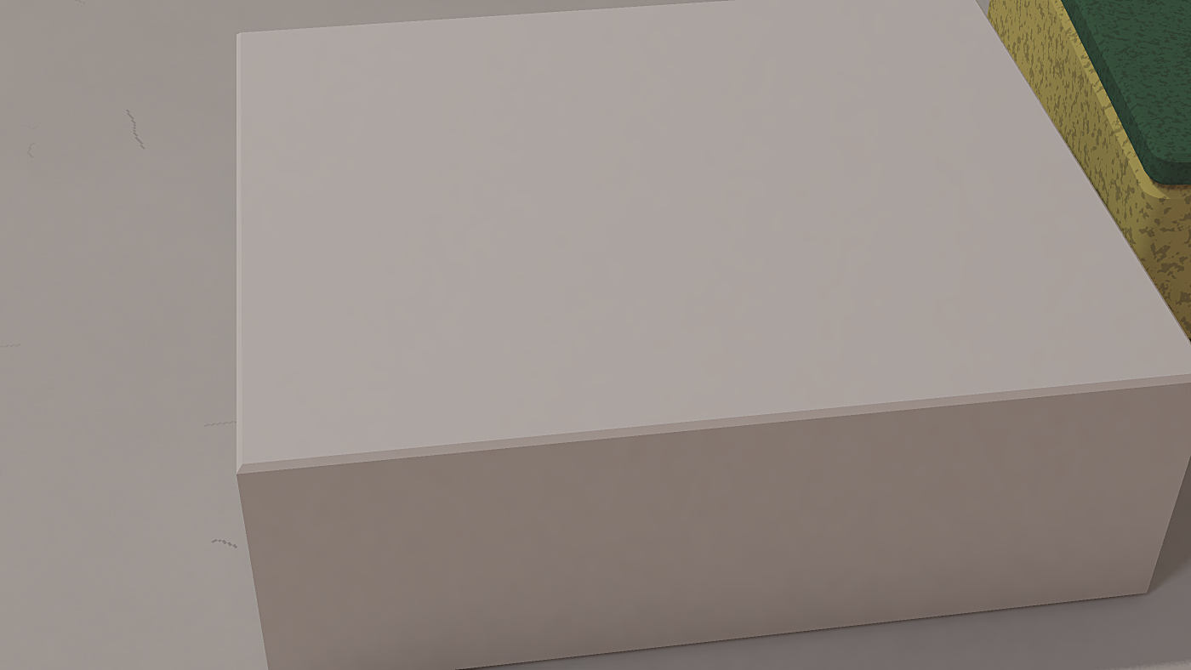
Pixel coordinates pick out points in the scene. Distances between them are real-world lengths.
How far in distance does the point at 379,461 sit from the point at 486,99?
8.0 centimetres

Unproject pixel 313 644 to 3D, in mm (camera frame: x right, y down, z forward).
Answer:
(-38, 41, 238)

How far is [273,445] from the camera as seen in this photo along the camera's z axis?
219 millimetres

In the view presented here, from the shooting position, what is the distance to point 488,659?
9.66 inches

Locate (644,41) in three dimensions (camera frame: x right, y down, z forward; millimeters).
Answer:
(8, -48, 292)

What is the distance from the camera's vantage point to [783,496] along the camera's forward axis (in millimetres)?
233

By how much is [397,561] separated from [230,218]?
116mm

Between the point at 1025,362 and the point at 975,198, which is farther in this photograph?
the point at 975,198

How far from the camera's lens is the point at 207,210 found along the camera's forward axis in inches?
12.89

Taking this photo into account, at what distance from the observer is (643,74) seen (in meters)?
0.285

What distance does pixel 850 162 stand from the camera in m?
0.267

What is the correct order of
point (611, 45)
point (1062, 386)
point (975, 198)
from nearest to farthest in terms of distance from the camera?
1. point (1062, 386)
2. point (975, 198)
3. point (611, 45)

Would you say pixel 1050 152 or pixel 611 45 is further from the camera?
pixel 611 45

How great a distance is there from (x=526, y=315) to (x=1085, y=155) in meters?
0.122

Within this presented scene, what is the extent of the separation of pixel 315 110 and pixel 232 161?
69mm

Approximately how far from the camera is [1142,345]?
0.235m

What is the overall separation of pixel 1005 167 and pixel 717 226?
0.153 ft

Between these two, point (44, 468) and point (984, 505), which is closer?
point (984, 505)

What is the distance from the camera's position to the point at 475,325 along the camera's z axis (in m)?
0.237

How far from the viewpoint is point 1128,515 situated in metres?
0.246

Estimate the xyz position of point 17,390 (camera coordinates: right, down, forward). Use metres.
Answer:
(-0.094, 0.009, 0.289)

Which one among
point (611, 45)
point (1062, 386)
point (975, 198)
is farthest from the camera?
point (611, 45)

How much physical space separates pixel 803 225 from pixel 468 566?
0.069m
